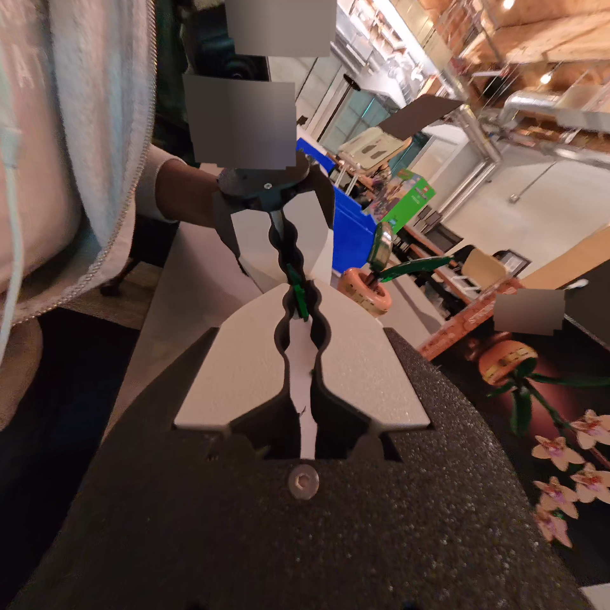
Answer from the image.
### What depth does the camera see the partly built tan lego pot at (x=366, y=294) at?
approx. 0.326 m

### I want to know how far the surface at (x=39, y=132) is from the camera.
approx. 0.124 m

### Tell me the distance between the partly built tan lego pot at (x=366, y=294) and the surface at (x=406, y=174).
approx. 0.900 m

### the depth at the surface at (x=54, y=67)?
approx. 0.121 m

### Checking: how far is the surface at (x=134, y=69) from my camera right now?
approx. 0.134 m

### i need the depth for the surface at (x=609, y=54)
approx. 2.587 m

